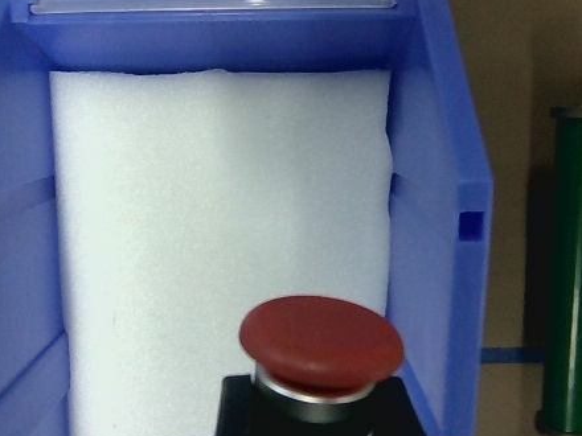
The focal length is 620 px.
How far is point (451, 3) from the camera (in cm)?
33.2
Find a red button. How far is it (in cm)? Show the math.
Pixel: (320, 345)
Edge pixels: (241, 331), (401, 359)
Apparent span = √((401 − 241)² + (359 − 331)²) = 162 px
Actual span ≈ 3.9 cm
Depth = focal length × actual span ÷ apparent span = 620 × 3.9 ÷ 162 = 14.9 cm
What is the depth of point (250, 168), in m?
0.310
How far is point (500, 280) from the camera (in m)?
0.360
